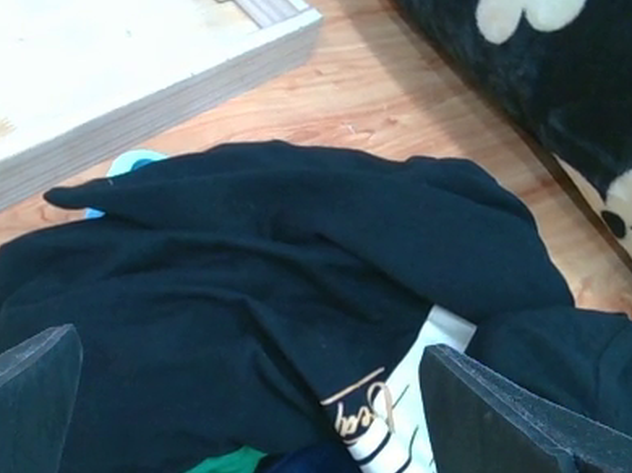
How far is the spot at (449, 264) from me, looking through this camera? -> 29.5 cm
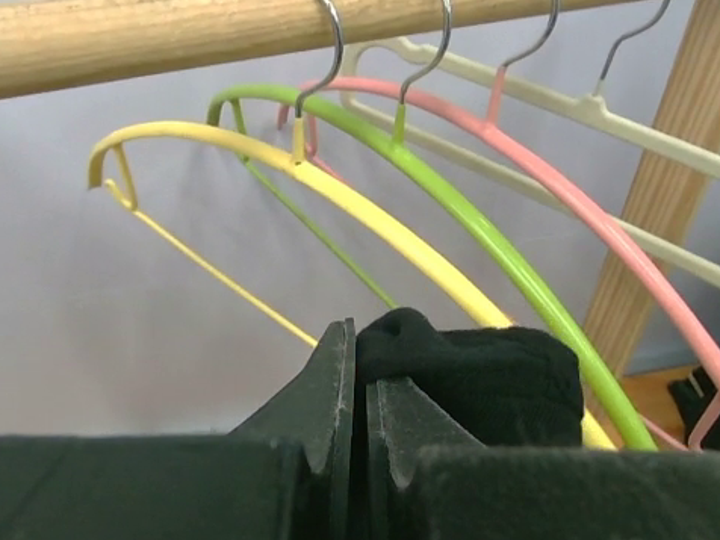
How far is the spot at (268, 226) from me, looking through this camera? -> 55.2 cm
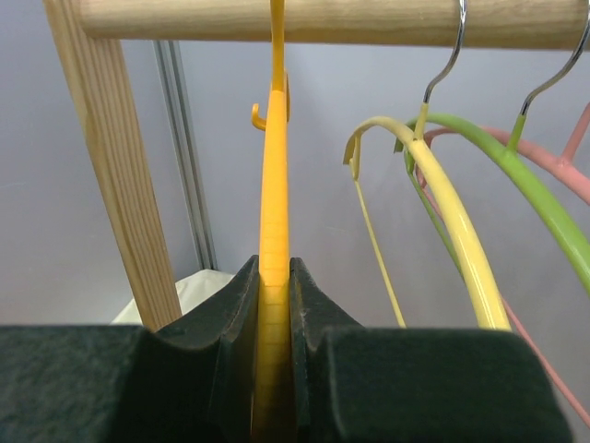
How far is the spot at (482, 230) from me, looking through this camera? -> 43.8 cm
